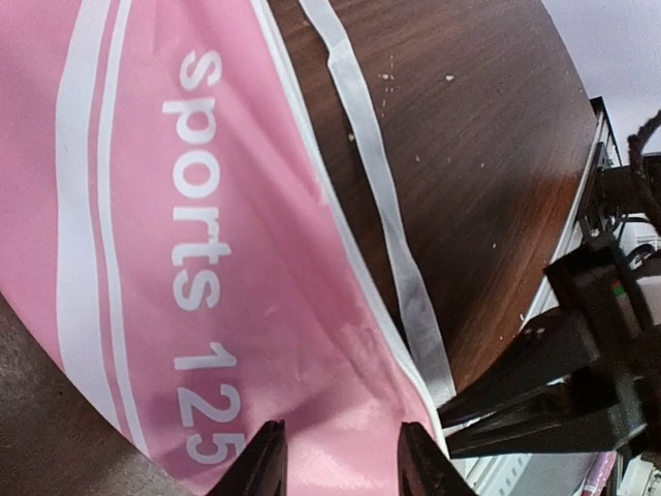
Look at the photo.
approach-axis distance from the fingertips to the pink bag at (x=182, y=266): 32 mm
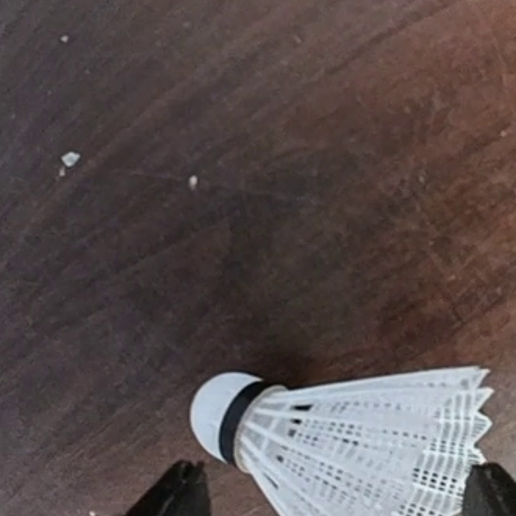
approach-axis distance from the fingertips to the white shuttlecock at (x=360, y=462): 13 mm
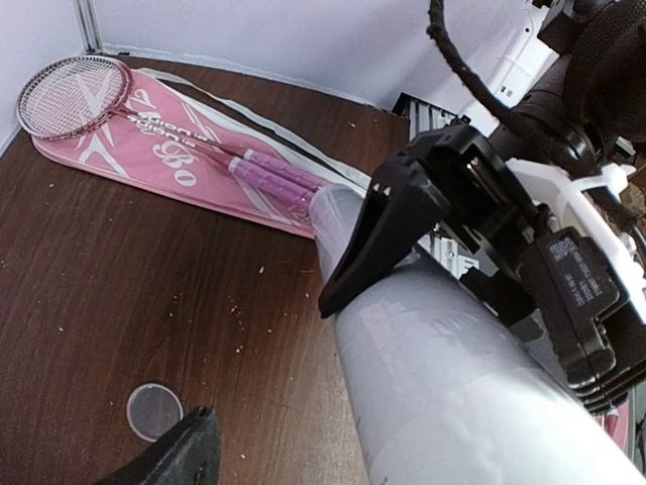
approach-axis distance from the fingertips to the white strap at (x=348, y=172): 449 mm
